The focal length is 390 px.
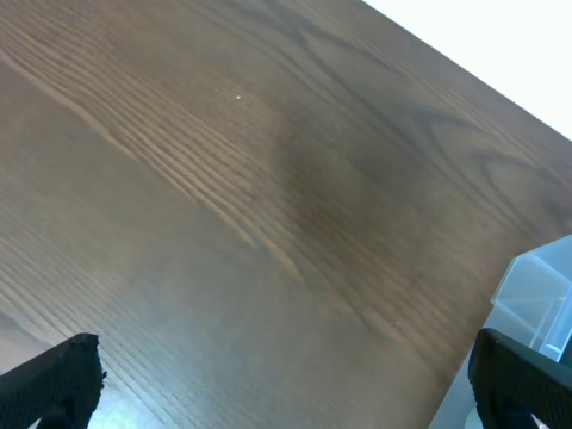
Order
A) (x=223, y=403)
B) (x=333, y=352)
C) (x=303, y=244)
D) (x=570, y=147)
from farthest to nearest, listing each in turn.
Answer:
(x=570, y=147) → (x=303, y=244) → (x=333, y=352) → (x=223, y=403)

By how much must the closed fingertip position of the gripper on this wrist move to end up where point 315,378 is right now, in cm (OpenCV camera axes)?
(3.1, 12.5, 28.1)

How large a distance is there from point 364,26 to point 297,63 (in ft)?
0.363

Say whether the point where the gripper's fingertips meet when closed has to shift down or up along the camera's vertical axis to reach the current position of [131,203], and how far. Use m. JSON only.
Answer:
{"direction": "up", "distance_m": 0.046}

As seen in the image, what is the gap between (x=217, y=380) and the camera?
14.21 inches

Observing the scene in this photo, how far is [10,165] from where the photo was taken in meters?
0.385

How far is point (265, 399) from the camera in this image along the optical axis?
363 mm

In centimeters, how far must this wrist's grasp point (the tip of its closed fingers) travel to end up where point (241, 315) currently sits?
29.6

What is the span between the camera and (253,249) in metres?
0.401

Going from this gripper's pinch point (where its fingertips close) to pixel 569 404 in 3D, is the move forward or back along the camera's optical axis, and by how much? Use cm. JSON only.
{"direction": "back", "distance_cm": 3.3}

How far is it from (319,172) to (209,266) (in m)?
0.160

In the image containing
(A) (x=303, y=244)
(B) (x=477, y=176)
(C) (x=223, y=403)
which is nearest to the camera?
(C) (x=223, y=403)

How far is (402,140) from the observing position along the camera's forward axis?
1.528 ft

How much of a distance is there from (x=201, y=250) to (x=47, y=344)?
0.163 metres

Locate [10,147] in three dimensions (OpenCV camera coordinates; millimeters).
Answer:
(-286, -70, 390)

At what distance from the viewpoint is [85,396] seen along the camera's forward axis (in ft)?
0.300

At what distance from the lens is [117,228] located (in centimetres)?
38.5

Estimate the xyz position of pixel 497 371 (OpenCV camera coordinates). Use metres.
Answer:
(0.043, 0.032, 0.079)

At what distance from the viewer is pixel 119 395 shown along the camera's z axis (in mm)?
345

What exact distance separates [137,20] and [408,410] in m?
0.525

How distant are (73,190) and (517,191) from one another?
1.655 feet

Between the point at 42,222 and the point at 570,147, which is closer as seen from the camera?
the point at 42,222

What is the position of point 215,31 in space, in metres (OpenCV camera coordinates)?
(-0.087, -0.223, 0.469)

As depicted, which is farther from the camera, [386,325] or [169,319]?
[386,325]

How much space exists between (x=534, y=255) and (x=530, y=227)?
0.055 metres

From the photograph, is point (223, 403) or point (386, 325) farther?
point (386, 325)

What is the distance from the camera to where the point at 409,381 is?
0.389 metres
